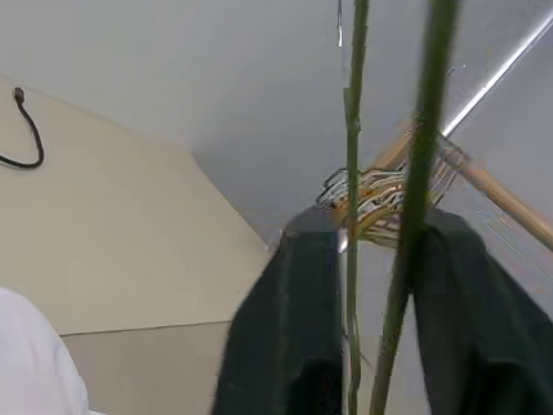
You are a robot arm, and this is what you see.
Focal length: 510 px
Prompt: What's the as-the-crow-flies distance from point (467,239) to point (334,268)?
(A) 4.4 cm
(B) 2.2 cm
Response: B

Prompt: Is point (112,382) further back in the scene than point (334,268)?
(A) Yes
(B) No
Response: A

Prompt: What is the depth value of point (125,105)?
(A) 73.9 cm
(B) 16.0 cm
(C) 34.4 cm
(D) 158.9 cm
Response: A

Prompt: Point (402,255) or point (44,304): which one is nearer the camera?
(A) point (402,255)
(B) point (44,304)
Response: A

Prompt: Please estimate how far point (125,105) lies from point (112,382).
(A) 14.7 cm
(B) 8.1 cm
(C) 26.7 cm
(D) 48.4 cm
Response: D

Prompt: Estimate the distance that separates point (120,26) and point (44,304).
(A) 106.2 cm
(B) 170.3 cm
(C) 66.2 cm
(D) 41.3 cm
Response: D

